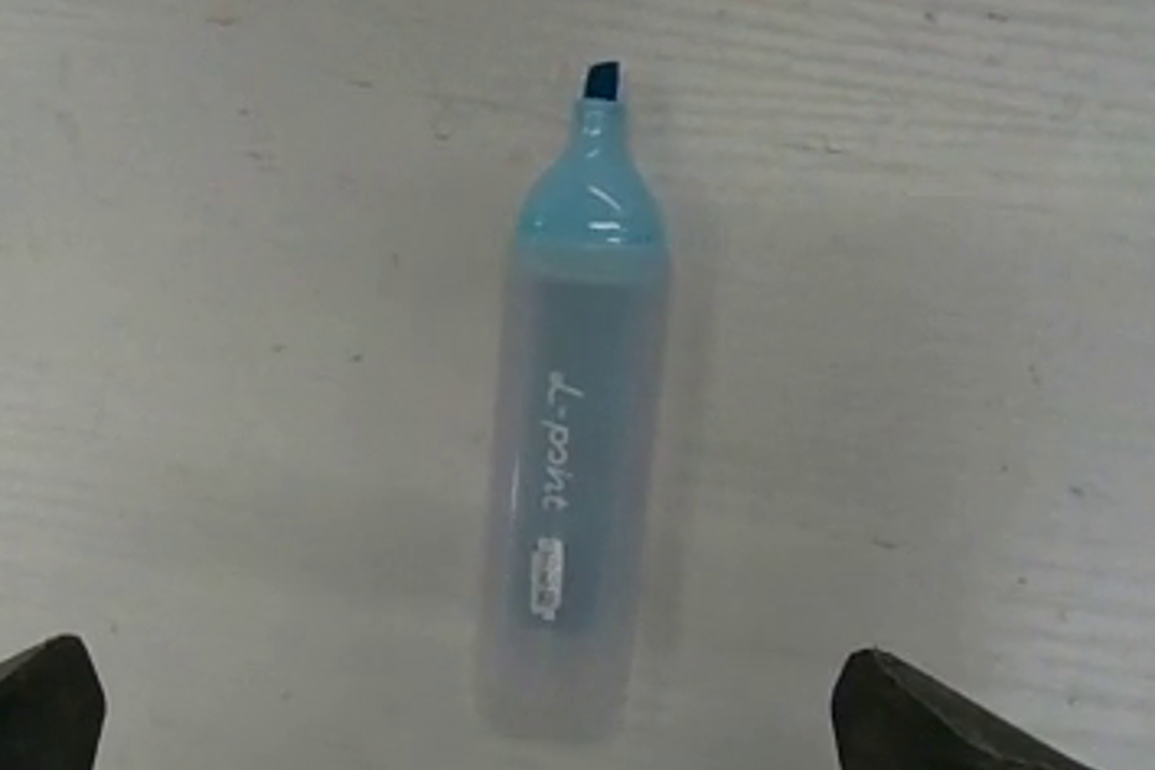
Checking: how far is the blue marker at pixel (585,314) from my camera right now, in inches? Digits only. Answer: 7.5
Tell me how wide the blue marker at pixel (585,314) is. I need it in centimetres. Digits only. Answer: 2.5
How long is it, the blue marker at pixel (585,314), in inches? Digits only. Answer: 4.2
